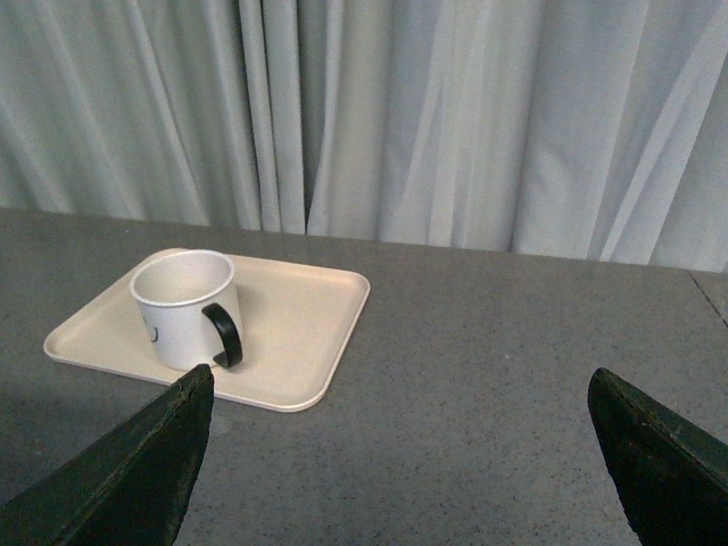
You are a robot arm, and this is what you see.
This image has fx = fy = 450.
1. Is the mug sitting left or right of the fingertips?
left
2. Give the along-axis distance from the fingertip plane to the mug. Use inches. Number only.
12.7
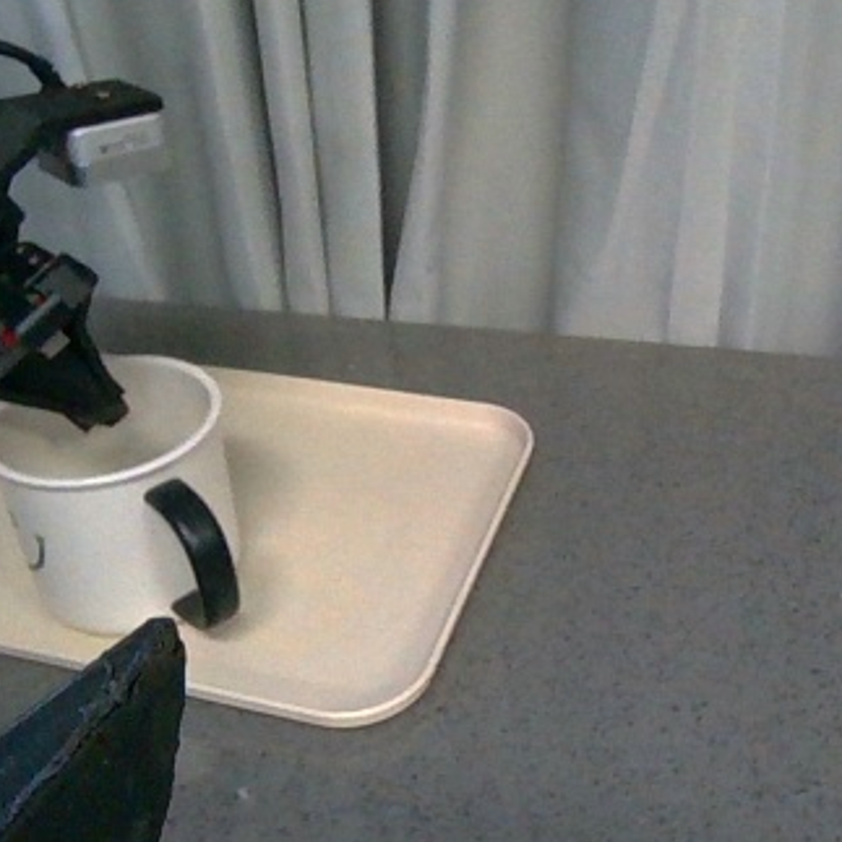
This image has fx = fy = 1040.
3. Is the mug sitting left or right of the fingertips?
left
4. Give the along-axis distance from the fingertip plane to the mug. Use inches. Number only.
9.8
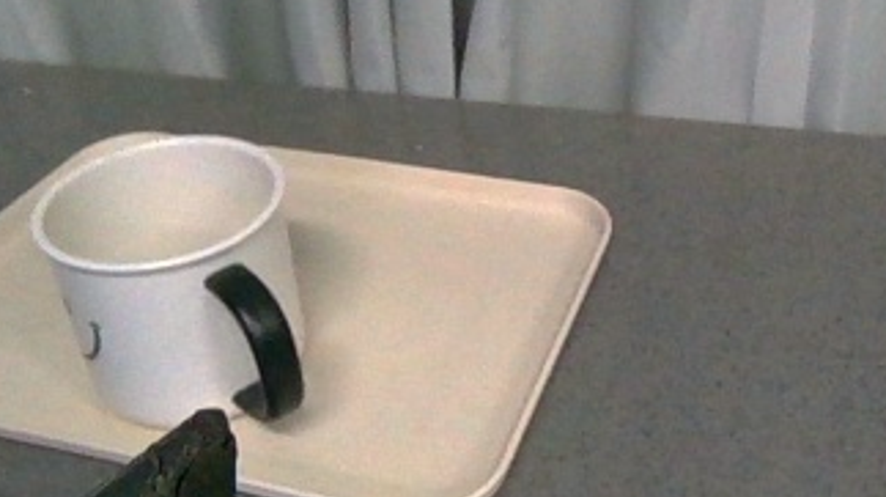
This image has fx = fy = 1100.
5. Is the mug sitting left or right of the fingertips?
left
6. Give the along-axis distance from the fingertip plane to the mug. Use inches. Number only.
9.8
